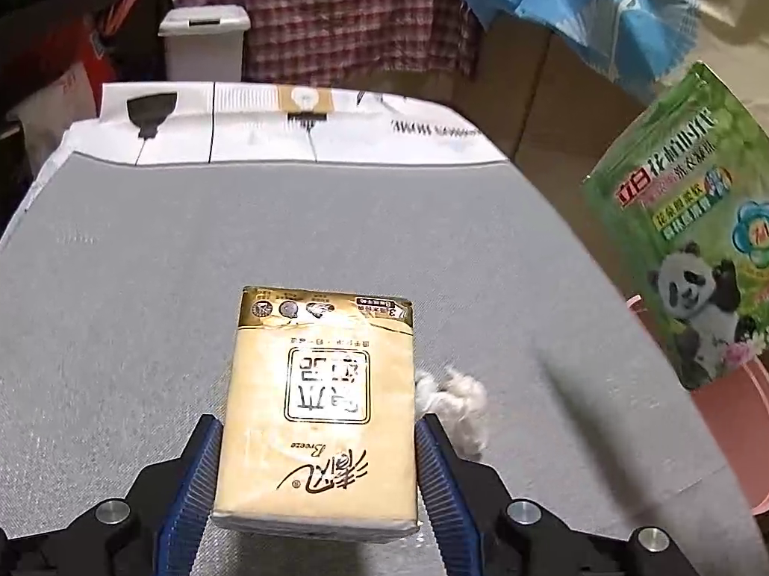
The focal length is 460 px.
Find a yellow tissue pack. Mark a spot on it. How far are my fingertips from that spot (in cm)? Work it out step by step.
Where the fingertips would meet: at (319, 428), depth ≈ 13.1 cm
Yellow tissue pack: at (318, 450), depth ≈ 11.4 cm
Forward = object depth - fingertip depth = 11.4 - 13.1 = -1.7 cm
Right of the fingertips ≈ 0.0 cm
Down from the fingertips ≈ 0.2 cm
Total distance = √(forward² + right² + down²) = √((-1.7)² + 0.0² + 0.2²) = 1.7 cm
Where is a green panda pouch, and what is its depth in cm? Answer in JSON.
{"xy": [708, 282], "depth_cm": 14.1}
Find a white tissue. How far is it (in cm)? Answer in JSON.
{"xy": [455, 400], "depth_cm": 19.8}
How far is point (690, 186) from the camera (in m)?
0.14
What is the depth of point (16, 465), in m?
0.17
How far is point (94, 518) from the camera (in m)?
0.07
